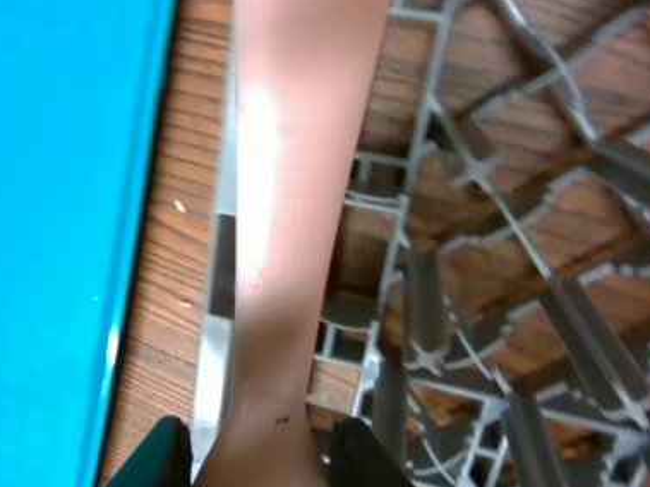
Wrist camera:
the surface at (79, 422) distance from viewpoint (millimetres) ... 293
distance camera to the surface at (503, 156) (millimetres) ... 222
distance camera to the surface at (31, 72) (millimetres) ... 239
